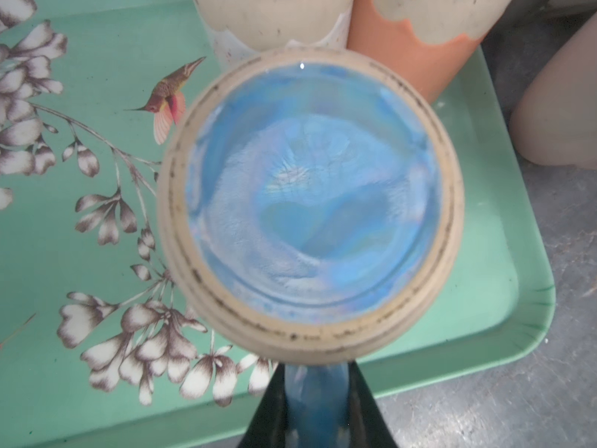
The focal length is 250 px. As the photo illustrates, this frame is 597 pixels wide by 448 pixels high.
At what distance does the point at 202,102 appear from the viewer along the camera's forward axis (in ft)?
0.240

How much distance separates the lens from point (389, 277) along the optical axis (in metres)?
0.061

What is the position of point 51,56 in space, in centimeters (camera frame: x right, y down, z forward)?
(-18.5, -11.8, 20.6)

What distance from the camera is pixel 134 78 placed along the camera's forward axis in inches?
7.89

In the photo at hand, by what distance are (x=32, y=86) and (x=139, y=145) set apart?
0.092 m

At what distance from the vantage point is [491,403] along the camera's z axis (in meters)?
0.160

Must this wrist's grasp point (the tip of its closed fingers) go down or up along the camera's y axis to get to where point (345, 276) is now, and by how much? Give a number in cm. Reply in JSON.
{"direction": "up", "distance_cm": 3.9}

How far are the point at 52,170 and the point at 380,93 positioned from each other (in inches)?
9.00

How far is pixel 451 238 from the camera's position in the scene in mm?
61

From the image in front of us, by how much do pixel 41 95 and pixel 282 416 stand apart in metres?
0.265

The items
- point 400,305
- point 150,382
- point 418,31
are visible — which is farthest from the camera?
point 150,382

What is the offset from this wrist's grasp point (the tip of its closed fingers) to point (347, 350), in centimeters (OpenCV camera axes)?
(0.4, -2.4, -3.7)

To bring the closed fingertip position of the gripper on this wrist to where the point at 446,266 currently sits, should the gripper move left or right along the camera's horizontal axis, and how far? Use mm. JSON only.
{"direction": "right", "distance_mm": 30}

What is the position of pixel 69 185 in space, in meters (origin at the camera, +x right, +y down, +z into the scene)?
(-0.159, -0.025, 0.188)

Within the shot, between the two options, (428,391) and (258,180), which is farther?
(428,391)

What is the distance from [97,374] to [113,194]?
110mm

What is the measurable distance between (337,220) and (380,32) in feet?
0.395

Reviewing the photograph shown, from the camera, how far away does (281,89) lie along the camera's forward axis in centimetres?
7.7

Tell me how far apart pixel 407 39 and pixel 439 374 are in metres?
0.182

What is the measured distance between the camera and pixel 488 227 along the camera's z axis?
6.88 inches

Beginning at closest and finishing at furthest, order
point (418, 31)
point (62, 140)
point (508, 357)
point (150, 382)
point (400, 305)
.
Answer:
1. point (400, 305)
2. point (418, 31)
3. point (508, 357)
4. point (150, 382)
5. point (62, 140)

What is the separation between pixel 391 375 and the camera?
0.154 m

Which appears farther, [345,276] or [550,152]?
[550,152]

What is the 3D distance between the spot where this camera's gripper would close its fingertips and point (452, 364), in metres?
0.111

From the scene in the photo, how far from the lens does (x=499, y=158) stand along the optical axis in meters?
0.173

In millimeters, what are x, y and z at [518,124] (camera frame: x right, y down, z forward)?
(165, -70, 176)
